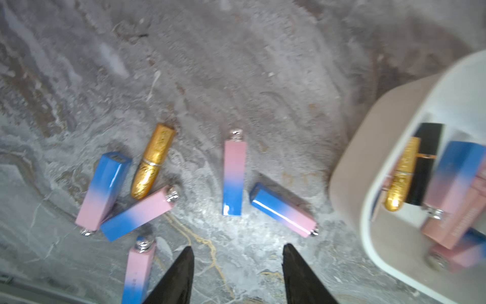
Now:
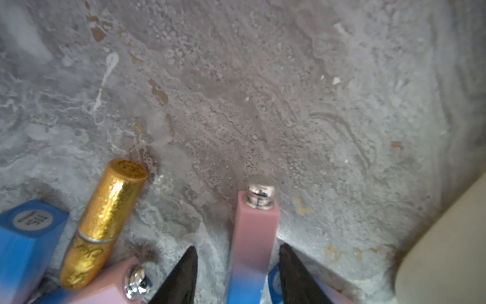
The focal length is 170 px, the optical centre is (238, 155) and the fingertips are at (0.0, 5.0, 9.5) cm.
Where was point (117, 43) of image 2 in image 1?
[160, 66]
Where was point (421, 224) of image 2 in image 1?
[339, 154]
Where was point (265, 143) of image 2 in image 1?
[237, 111]
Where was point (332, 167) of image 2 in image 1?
[277, 122]
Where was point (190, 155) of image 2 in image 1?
[198, 120]
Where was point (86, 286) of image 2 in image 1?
[144, 197]
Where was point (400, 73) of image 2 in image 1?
[304, 67]
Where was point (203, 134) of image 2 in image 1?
[204, 108]
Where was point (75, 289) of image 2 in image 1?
[138, 198]
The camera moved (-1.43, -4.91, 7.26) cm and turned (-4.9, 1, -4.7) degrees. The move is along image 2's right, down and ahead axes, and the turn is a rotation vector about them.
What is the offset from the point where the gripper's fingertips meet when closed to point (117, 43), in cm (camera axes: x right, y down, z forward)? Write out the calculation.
Match in image 1: (160, 66)
Lens distortion: small
Corrected for the turn = (160, 66) rotated by (4.9, -1, 4.7) degrees = (161, 39)
Shift in x = 161 - 117 = 44 px
Pixels from centre = 161 - 238 = -77 px
Depth = (focal length · move right - pixels from centre · move ahead) / shift = (170 · (-1.43) - (-77) · 7.26) / 44 = (-243.1 - (-559.02)) / 44 = 315.92 / 44 = 7.2 cm
Right of the camera ≈ -5.1 cm
Down from the camera ≈ -4.4 cm
From the fingertips = (right, down, depth) - fingertips = (-5.1, -4.4, 7.2) - (0.0, 5.0, 9.5) = (-5.1, -9.4, -2.3) cm
Between the fingers? no
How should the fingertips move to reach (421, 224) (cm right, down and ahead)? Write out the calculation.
Match in image 1: (339, 154)
Lens distortion: small
Corrected for the turn = (339, 154) rotated by (4.9, -1, 4.7) degrees = (336, 148)
Shift in x = 336 - 421 = -85 px
Pixels from centre = 336 - 238 = 98 px
Depth = (focal length · move right - pixels from centre · move ahead) / shift = (170 · (-1.43) - 98 · 7.26) / (-85) = (-243.1 - 711.48) / (-85) = -954.58 / (-85) = 11.2 cm
Right of the camera ≈ 12.1 cm
Down from the camera ≈ 4.3 cm
From the fingertips = (right, down, depth) - fingertips = (12.1, 4.3, 11.2) - (0.0, 5.0, 9.5) = (12.1, -0.7, 1.7) cm
Between the fingers? no
